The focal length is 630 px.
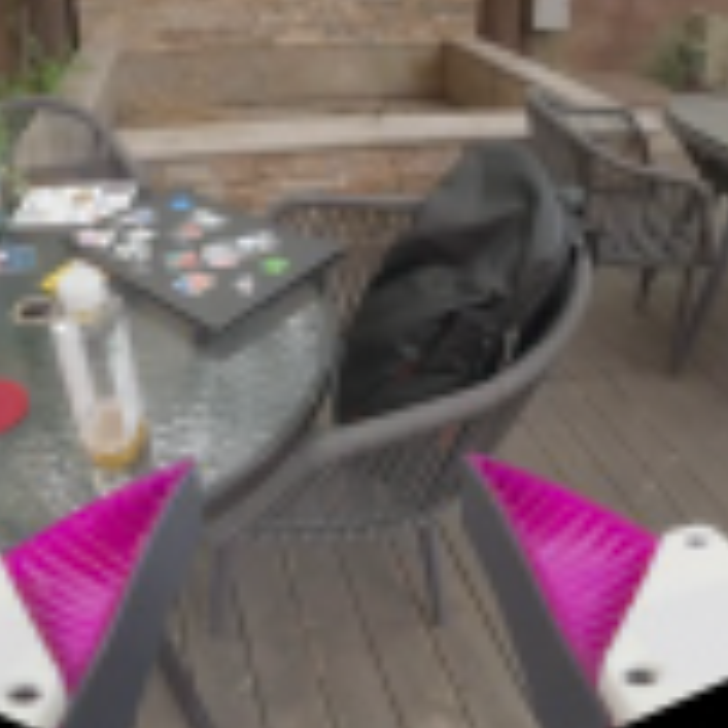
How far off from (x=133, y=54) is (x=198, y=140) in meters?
1.76

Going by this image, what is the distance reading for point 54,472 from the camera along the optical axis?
0.55 metres

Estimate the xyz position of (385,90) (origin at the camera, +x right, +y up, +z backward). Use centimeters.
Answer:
(15.5, 176.6, -382.9)

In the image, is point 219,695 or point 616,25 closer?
point 219,695

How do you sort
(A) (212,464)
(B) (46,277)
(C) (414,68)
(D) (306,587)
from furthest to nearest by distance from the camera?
(C) (414,68) > (D) (306,587) > (B) (46,277) > (A) (212,464)

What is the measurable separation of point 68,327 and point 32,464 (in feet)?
0.51

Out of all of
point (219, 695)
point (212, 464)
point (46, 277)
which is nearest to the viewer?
point (212, 464)

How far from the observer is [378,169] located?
7.333 feet

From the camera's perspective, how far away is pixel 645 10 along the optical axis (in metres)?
3.99

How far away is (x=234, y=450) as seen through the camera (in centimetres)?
60.3

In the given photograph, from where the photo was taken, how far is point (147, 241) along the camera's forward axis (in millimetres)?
860

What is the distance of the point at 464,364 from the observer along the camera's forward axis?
2.644 ft

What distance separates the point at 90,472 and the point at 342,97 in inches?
145.98

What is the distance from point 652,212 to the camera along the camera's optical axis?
5.202 feet

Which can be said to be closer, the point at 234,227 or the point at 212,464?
the point at 212,464

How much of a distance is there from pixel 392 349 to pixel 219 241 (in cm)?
28.6

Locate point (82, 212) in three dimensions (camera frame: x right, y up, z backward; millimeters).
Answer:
(-473, 238, -962)

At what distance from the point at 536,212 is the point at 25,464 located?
636mm

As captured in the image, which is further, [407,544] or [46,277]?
[407,544]

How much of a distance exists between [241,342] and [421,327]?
23.0cm

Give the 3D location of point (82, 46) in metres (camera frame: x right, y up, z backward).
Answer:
(-1.712, 1.844, -3.174)

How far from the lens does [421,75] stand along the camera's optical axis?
12.544ft

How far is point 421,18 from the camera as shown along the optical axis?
359.9 cm
